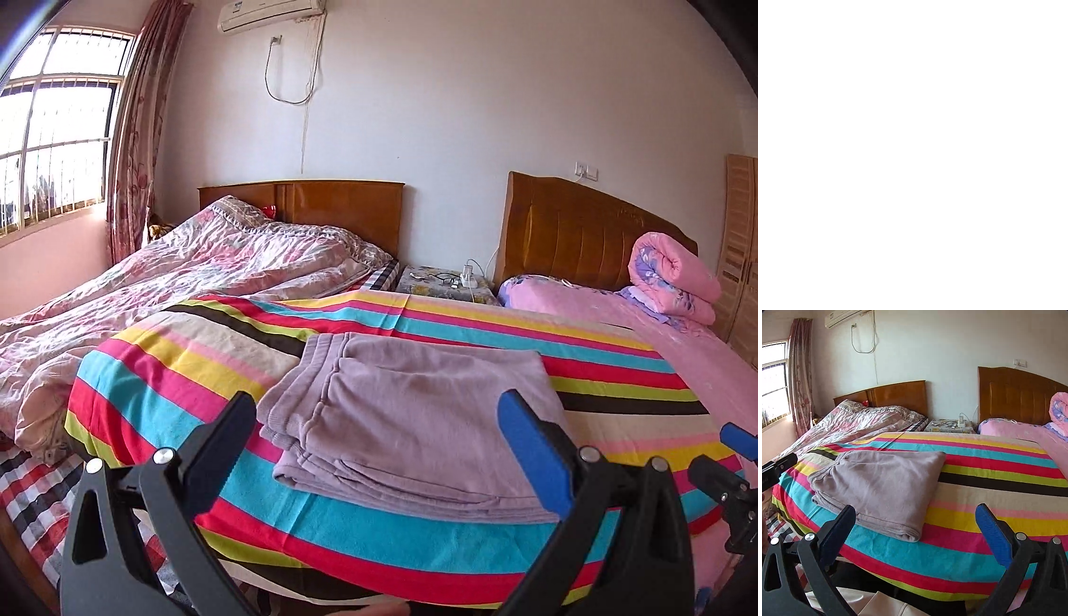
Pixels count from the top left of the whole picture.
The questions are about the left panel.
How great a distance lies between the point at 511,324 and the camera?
58.5 cm

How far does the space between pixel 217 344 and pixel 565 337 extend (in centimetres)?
67.3

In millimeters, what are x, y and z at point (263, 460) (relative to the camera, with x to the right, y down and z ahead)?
(-117, 153, 256)

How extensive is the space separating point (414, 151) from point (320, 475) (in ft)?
5.595

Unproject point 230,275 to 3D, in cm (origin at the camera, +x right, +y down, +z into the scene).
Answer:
(-65.7, -16.2, 118.5)

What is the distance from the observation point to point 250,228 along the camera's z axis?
5.124ft

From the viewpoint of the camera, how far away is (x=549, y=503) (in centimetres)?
6.1

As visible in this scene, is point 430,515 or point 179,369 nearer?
point 430,515

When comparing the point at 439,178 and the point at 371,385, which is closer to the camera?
the point at 371,385

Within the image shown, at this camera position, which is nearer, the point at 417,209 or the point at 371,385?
the point at 371,385

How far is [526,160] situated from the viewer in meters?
1.405

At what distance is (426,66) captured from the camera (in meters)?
1.281

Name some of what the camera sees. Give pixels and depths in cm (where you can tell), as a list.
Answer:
- window [52,147]
- mauve pants [417,417]: 26.9 cm
- crumpled pink quilt [166,275]: 111.3 cm
- nightstand [445,285]: 146.4 cm
- rolled pink quilt [673,279]
- striped blanket [190,374]: 33.3 cm

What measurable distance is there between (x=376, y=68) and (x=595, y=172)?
1.519 metres

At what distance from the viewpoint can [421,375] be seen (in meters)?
0.323

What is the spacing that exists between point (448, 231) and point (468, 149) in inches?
20.47

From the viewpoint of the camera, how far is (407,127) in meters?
1.464

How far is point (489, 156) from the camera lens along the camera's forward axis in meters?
1.445
